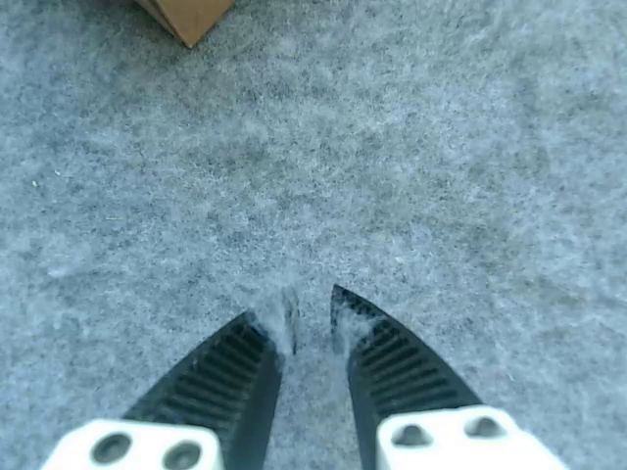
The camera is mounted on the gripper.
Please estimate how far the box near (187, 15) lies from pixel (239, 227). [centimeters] 7 centimeters
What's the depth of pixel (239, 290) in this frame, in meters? 0.14 meters
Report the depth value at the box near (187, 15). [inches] 5 inches
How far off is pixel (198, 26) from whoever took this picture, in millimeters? 140 millimeters
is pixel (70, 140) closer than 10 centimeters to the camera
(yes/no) no
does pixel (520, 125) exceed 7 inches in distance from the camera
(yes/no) no
